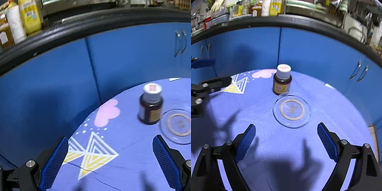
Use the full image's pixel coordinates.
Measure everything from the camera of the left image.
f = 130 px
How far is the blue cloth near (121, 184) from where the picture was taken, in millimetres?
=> 152
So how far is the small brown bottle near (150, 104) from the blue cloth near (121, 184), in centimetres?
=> 13.7
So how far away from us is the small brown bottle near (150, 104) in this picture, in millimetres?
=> 203
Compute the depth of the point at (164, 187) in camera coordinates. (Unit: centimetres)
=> 13.0
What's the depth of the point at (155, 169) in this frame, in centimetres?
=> 15.6
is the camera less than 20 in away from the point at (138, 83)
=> Yes
